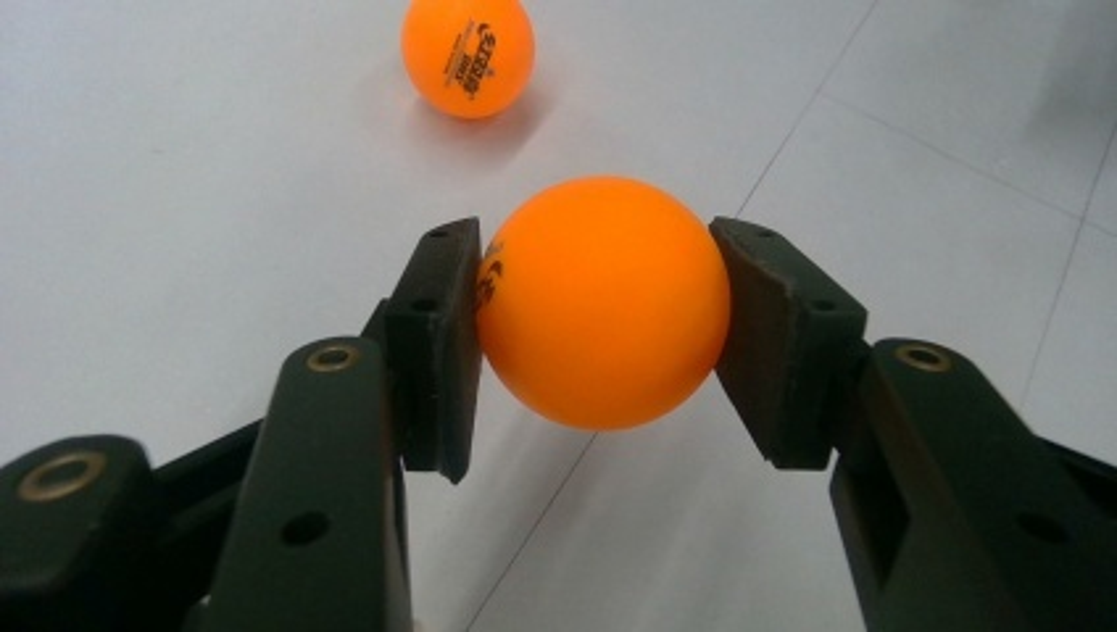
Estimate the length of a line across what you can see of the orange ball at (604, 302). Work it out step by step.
True size ≈ 4.2 cm
Edges: (478, 302), (728, 302)
Size in the image = 728 - 478 = 250 px
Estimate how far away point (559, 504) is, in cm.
13.8
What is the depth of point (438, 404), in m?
0.083
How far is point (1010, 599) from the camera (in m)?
0.046
